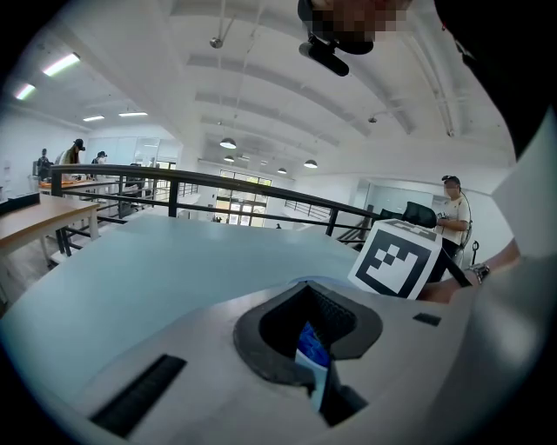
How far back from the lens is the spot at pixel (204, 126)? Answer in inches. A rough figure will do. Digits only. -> 179
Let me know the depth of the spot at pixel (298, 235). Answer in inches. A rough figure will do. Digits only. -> 33
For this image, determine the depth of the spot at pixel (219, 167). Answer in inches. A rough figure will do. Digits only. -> 248
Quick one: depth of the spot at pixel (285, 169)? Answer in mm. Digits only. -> 6920
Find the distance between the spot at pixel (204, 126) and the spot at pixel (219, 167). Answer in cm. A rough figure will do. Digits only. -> 219
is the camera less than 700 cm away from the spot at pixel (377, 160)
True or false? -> True
